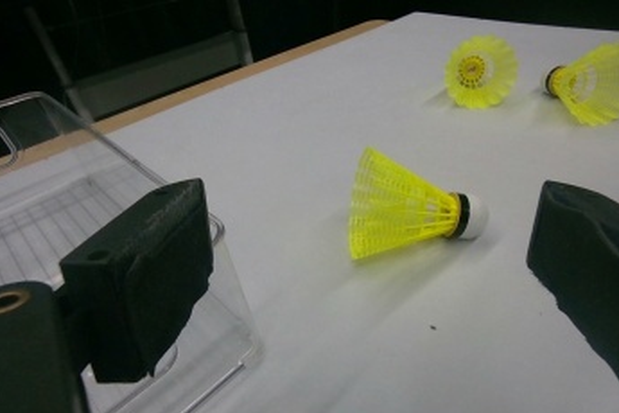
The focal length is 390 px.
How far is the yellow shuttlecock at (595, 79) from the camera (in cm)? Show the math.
True size ≈ 6.0 cm
Opposite edges: (583, 56), (615, 118)
Apparent size = √((615 - 583)² + (118 - 56)²) = 70 px
Depth = focal length · true size / apparent size = 390 · 6.0 / 70 = 33.4 cm
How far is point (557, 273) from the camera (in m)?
0.088
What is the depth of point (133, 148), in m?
0.372
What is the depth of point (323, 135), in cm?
35.9
